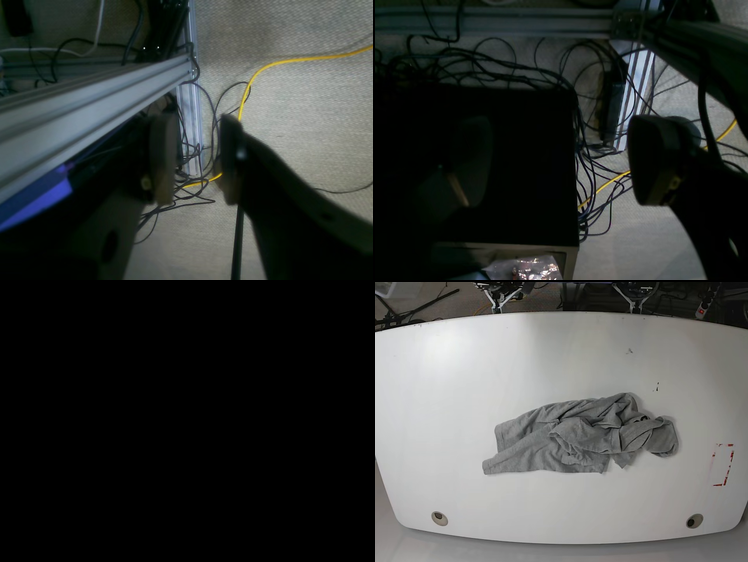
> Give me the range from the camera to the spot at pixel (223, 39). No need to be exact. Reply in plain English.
The spot at pixel (223, 39) sits about 590 mm away.
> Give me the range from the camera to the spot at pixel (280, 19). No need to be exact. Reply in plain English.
The spot at pixel (280, 19) sits about 528 mm away.
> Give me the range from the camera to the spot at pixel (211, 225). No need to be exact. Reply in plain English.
The spot at pixel (211, 225) sits about 915 mm away.
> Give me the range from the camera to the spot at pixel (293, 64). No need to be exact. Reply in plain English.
The spot at pixel (293, 64) sits about 562 mm away.
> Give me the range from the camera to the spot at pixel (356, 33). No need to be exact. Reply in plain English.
The spot at pixel (356, 33) sits about 492 mm away.
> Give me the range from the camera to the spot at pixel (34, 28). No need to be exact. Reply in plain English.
The spot at pixel (34, 28) sits about 752 mm away.
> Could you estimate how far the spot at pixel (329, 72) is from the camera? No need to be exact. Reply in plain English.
Around 542 mm.
